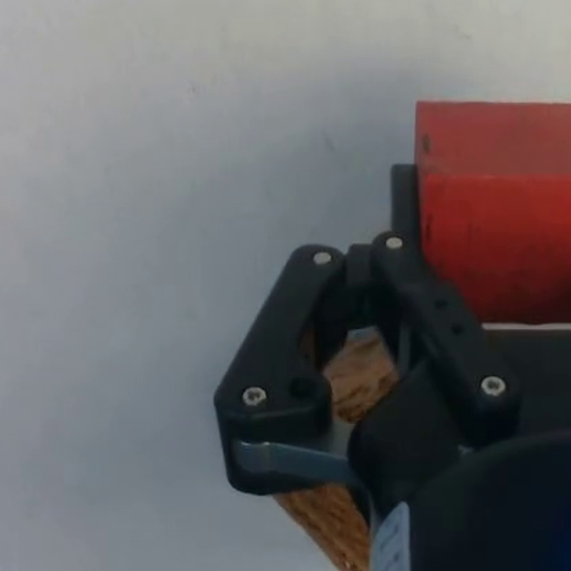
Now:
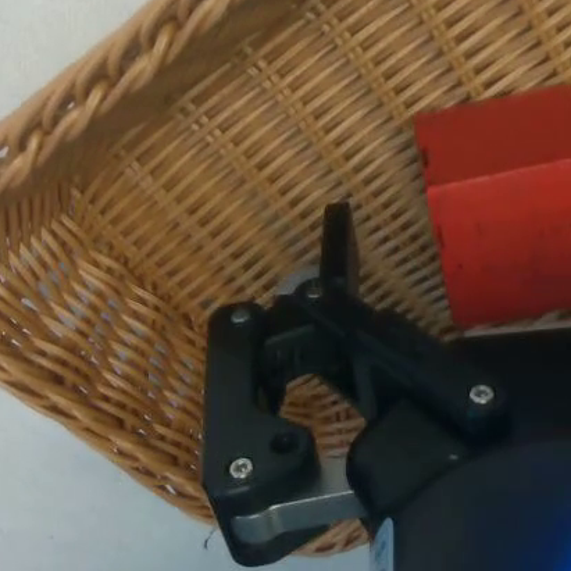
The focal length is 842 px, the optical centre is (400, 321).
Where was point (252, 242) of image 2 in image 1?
hidden
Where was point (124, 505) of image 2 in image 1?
[262, 564]
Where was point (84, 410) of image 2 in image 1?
[327, 529]
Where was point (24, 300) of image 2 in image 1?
hidden
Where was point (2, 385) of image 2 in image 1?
[284, 512]
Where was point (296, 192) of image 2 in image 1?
hidden
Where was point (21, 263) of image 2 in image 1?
hidden
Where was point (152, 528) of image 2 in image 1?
out of view
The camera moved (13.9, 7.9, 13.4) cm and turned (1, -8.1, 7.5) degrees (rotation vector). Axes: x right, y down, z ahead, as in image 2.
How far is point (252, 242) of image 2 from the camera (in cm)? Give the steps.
In image 1: hidden, so can't triangulate
Depth ≈ 29.7 cm
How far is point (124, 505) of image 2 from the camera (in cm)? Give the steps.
In image 1: (262, 564)
Lens distortion: small
Corrected for the turn = (262, 564) rotated by (-1, 8.1, -7.5) degrees = (415, 586)
Disparity in x = 415 - 124 = 291 px
Pixels from centre = 415 - 400 = 15 px
Depth = (focal length × move right - pixels from centre × move ahead) / disparity = (842 × 13.9 - 15 × 13.4) / 291 = (11703.8 - 201) / 291 = 11502.8 / 291 = 39.5 cm
